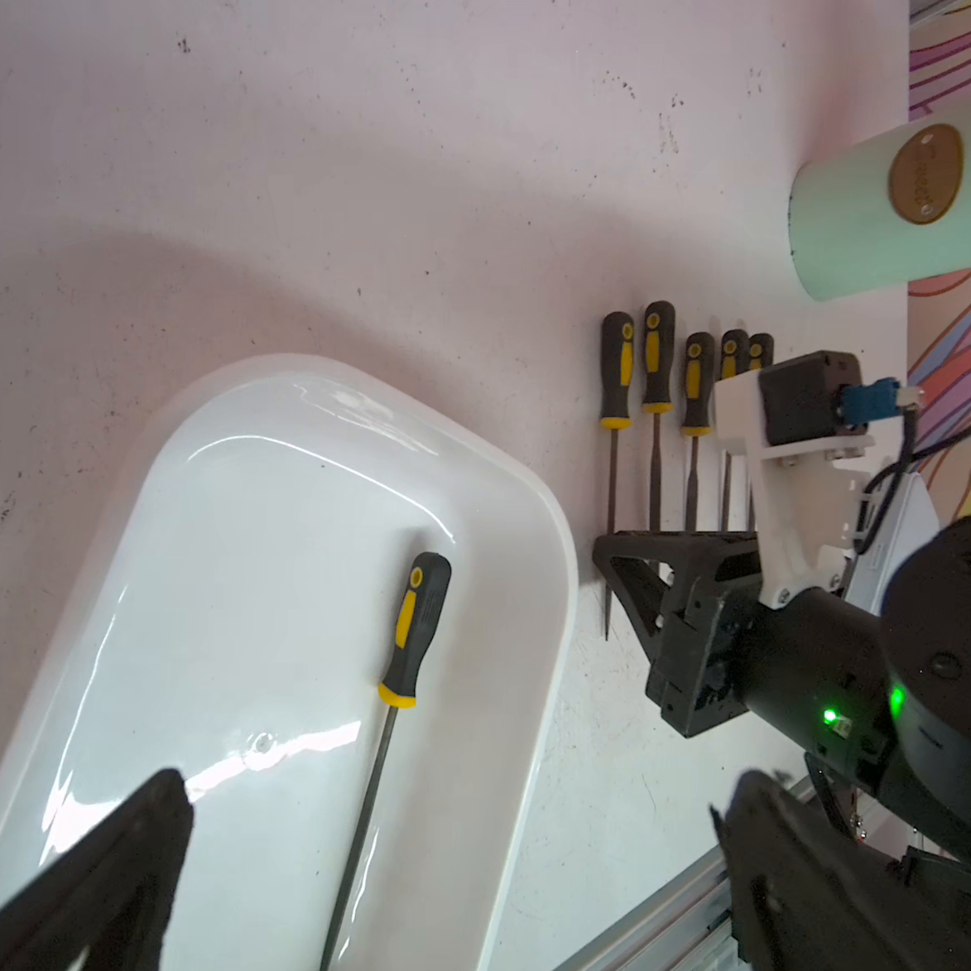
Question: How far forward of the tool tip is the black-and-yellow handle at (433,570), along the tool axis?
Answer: 133 millimeters

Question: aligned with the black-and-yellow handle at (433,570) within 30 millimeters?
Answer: nope

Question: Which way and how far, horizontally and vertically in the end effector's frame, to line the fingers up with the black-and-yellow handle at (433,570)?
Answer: left: 9 millimeters; down: 47 millimeters

